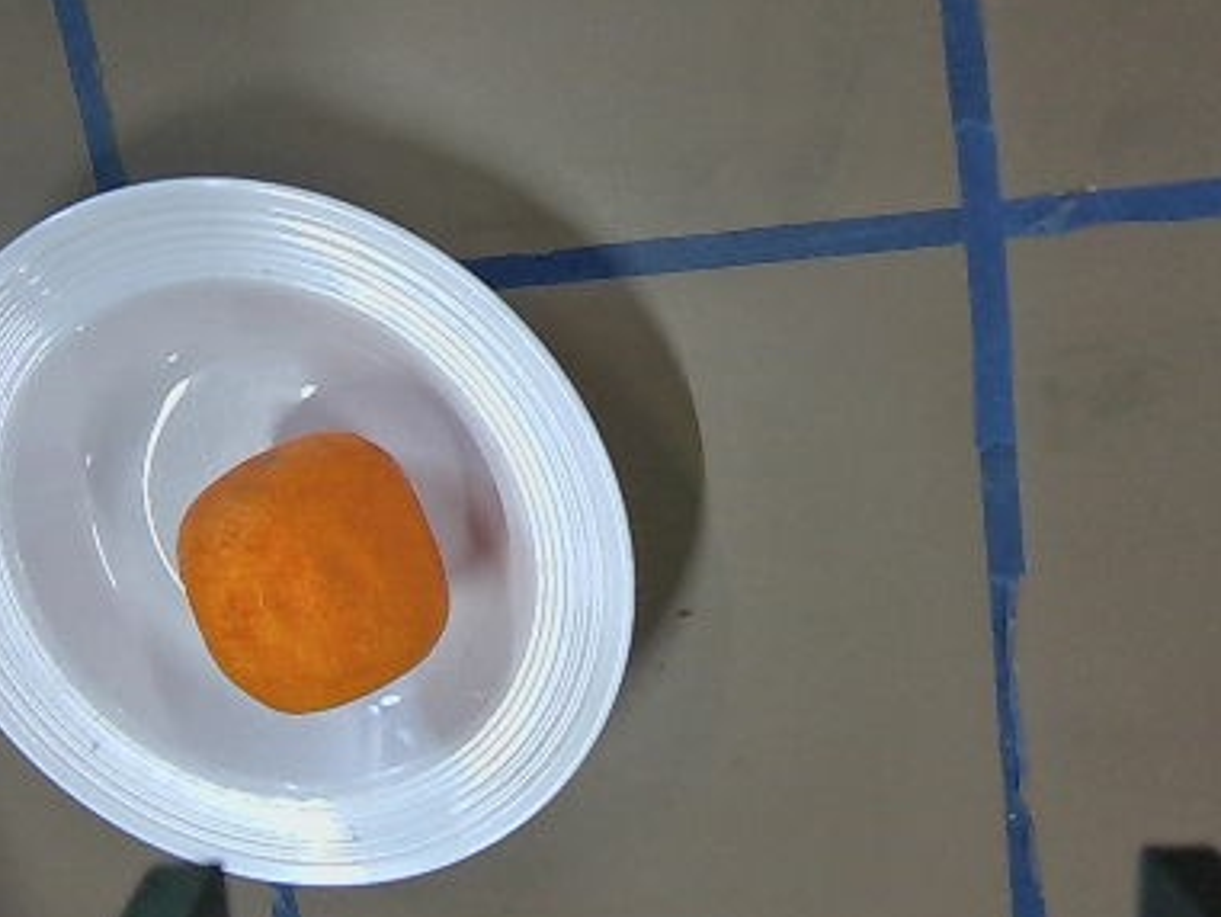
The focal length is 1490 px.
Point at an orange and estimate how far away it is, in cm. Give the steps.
Location: (312, 565)
Opposite edges: (262, 456), (366, 694)
Apparent span = √((366 − 262)² + (694 − 456)²) = 260 px
True span ≈ 7.0 cm
Distance from the camera = focal length × true span / apparent span = 1490 × 7.0 / 260 = 40.1 cm
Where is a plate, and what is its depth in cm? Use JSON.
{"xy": [184, 325], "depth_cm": 42.6}
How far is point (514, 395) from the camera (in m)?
0.399
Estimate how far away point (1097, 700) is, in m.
0.426
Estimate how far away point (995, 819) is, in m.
0.444
